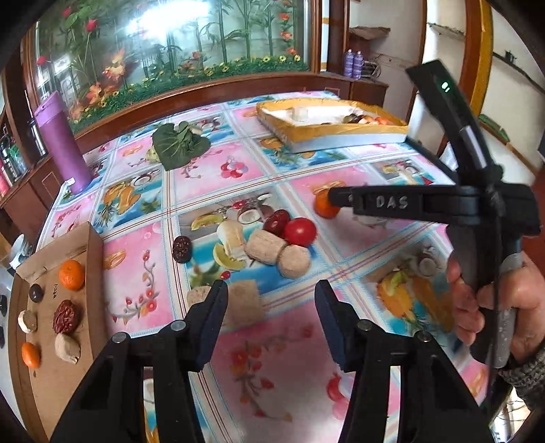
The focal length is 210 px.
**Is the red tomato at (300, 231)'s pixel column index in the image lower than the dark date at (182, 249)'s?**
no

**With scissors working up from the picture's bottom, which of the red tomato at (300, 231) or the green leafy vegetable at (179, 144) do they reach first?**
the red tomato

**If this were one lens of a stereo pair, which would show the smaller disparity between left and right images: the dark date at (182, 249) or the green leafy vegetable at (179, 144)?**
the green leafy vegetable

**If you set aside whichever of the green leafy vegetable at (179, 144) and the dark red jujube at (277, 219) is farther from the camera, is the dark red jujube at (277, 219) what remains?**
yes

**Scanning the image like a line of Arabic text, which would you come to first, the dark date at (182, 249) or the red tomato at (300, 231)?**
the red tomato

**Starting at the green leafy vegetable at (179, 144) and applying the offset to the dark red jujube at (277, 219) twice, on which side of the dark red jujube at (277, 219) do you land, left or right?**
right

